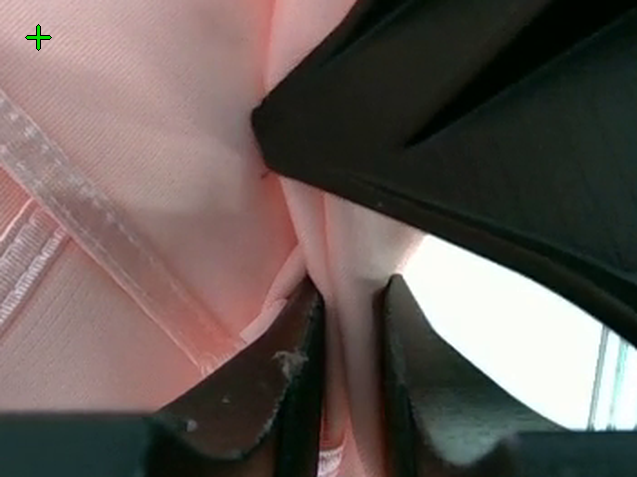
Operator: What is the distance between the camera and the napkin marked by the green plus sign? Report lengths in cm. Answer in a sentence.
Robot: The napkin marked by the green plus sign sits 10.5 centimetres from the camera.
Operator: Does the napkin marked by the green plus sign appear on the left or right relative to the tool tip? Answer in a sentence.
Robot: To line up with the napkin marked by the green plus sign, the gripper must shift left.
